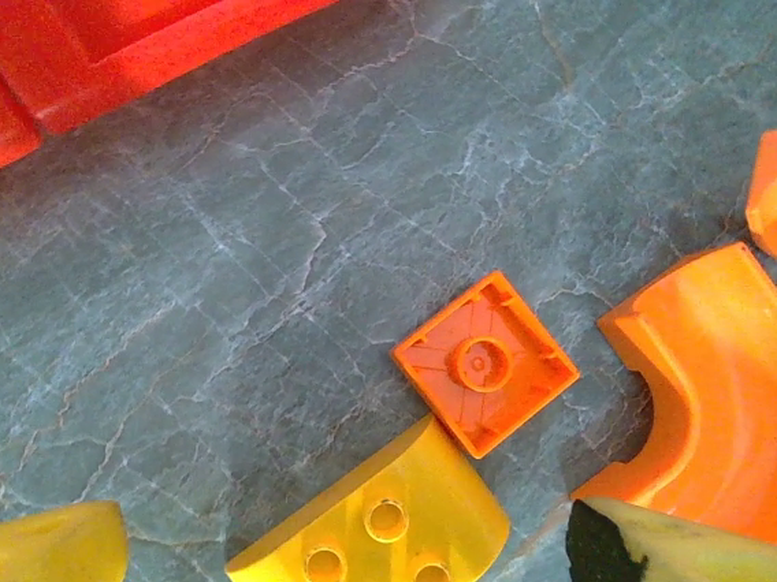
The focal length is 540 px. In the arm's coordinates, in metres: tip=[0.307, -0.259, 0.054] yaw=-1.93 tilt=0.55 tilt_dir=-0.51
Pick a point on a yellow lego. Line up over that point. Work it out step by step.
Yellow lego: at (401, 536)
Where the gripper would land: (331, 499)
Gap right in the picture: about 0.013 m
Gap up in the picture: about -0.007 m
Picture right, in the arm's axes = (cos(yaw), sin(yaw)) = (cos(-1.93), sin(-1.93)) = (-0.352, -0.936)
Picture up, in the arm's axes = (-sin(yaw), cos(yaw)) = (0.936, -0.352)
Move = gap right * picture right + gap up * picture up = 0.013 * (-0.352, -0.936) + (-0.007) * (0.936, -0.352) = (-0.011, -0.010) m
Target = tip + move = (0.307, -0.259) + (-0.011, -0.010) = (0.296, -0.269) m
Length of the move = sqrt((-0.011)^2 + (-0.010)^2) = 0.015 m
Lined up to begin with (within 0.02 m)? 0.015 < 0.02, so yes
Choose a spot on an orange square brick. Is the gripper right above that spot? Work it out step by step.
Orange square brick: at (483, 362)
Where the gripper would land: (331, 499)
Gap right in the picture: about 0.037 m
Gap up in the picture: about 0.029 m
Picture right, in the arm's axes = (cos(yaw), sin(yaw)) = (cos(-1.93), sin(-1.93)) = (-0.352, -0.936)
Picture up, in the arm's axes = (-sin(yaw), cos(yaw)) = (0.936, -0.352)
Move = gap right * picture right + gap up * picture up = 0.037 * (-0.352, -0.936) + 0.029 * (0.936, -0.352) = (0.014, -0.045) m
Target = tip + move = (0.307, -0.259) + (0.014, -0.045) = (0.321, -0.304) m
Length of the move = sqrt(0.014^2 + (-0.045)^2) = 0.047 m
Lined up (within 0.02 m)? 0.047 >= 0.02, so no
